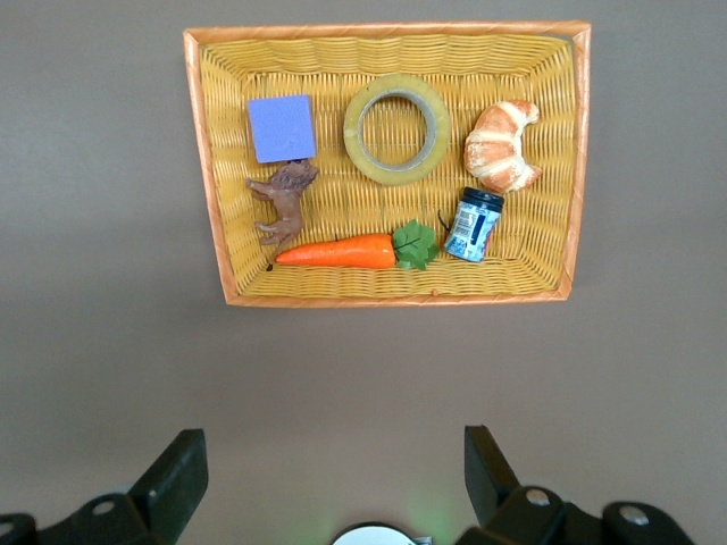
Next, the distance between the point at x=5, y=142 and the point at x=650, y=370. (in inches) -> I'd say 33.7 in.
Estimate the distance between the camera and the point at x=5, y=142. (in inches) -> That's 19.9 in.
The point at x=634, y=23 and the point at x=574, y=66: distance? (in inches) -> 4.5 in
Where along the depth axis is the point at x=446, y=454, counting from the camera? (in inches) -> Roughly 24.5 in.
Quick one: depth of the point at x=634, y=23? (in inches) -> It's about 18.6 in away.
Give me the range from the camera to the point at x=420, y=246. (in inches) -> I'd say 19.9 in.
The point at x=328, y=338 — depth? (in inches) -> Approximately 22.5 in.
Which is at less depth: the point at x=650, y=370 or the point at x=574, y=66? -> the point at x=574, y=66
